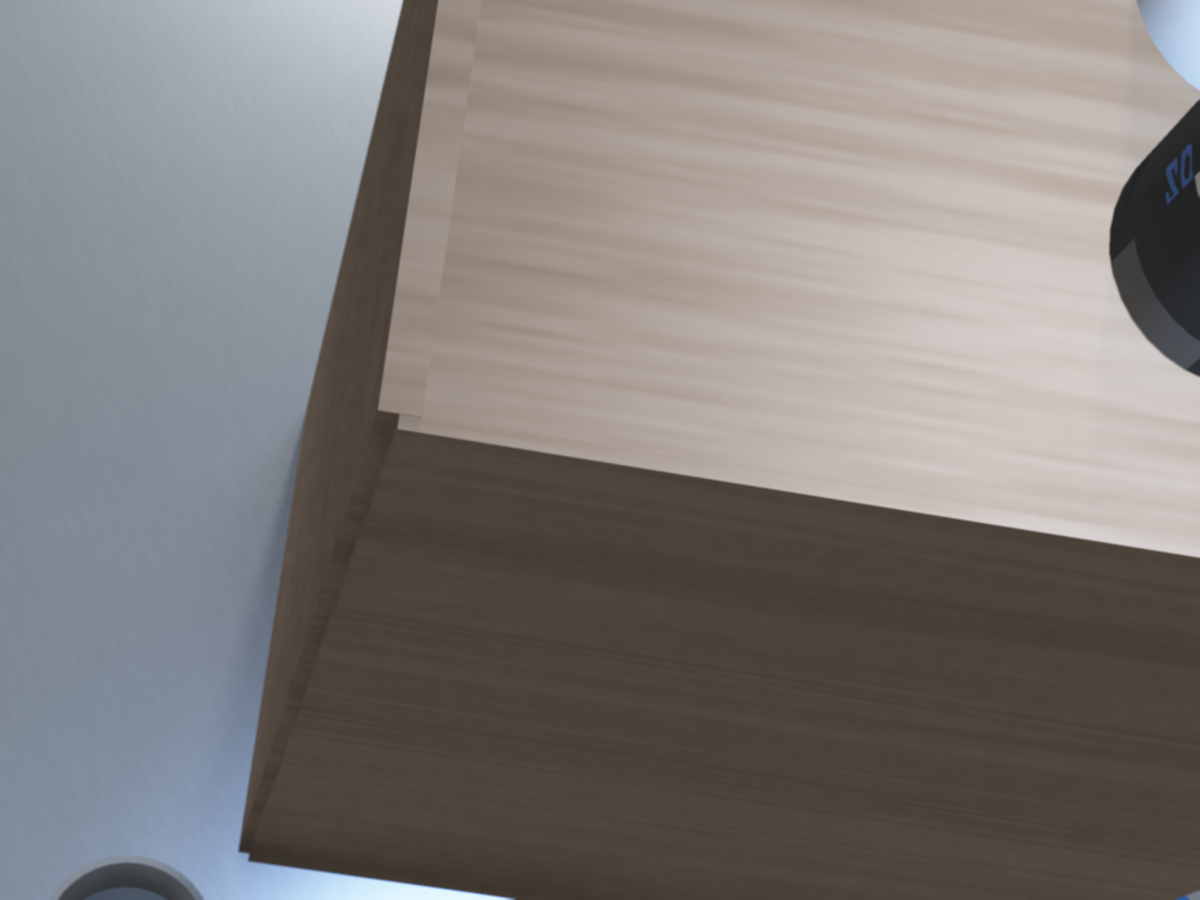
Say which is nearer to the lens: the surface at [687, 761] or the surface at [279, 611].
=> The surface at [687, 761]
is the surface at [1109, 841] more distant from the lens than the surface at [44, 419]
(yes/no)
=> No
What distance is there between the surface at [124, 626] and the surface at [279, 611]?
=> ~0.11 metres
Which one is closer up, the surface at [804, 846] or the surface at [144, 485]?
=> The surface at [804, 846]
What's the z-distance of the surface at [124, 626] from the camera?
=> ~1.42 metres
